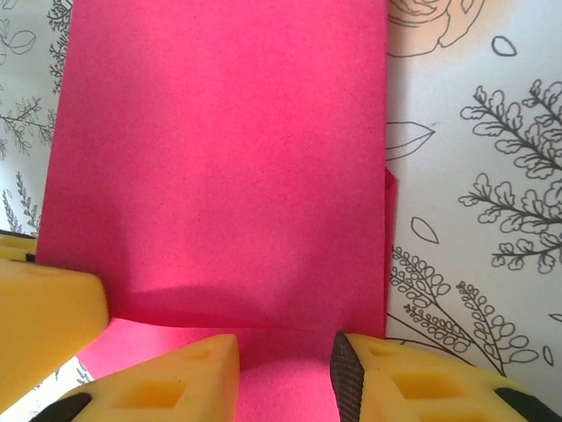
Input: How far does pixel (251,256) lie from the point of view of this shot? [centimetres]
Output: I'd estimate 9.2 cm.
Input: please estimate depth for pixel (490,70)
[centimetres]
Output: Approximately 6.6 cm.
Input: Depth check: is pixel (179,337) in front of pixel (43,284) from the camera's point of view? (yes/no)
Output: No.
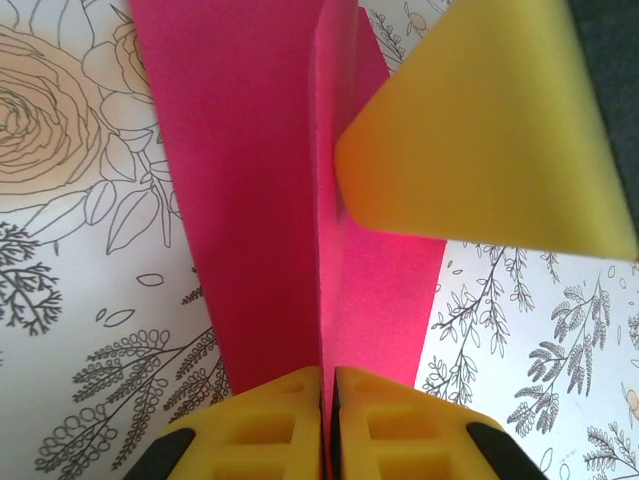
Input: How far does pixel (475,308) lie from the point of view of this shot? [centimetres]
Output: I'd estimate 14.2 cm.
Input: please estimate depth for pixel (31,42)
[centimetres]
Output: Approximately 8.9 cm.
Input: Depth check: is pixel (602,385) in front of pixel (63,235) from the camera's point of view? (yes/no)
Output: No.
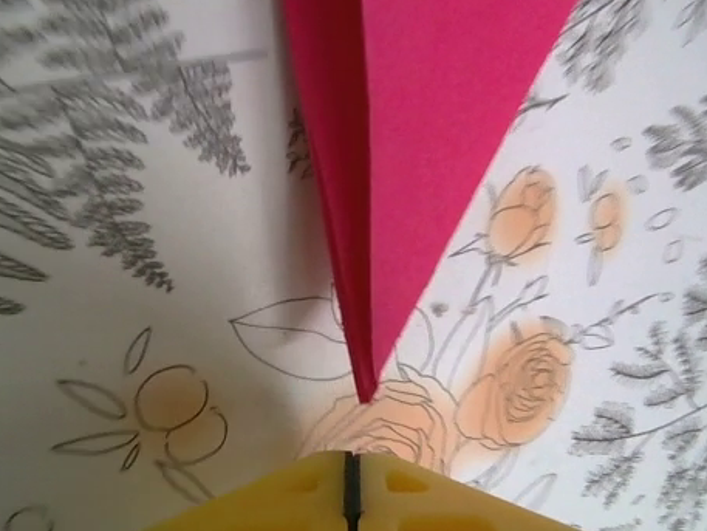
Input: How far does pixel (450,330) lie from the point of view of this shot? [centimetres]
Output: I'd estimate 11.5 cm.
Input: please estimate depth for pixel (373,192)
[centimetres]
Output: Approximately 8.9 cm.
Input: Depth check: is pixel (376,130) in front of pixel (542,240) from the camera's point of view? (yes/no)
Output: Yes.
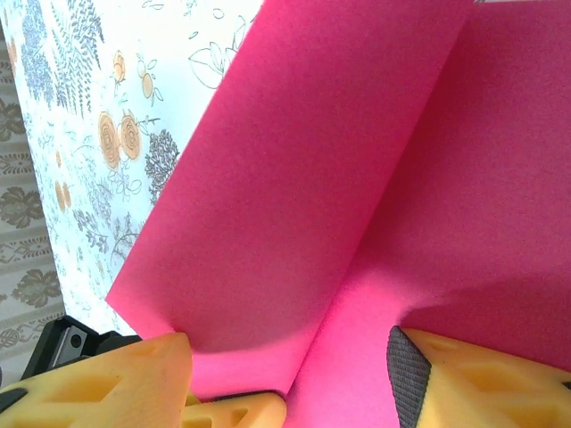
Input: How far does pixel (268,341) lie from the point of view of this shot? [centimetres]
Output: I'd estimate 10.1 cm.
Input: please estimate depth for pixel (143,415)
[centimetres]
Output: Approximately 6.3 cm.
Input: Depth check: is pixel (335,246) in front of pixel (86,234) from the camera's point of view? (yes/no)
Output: Yes.
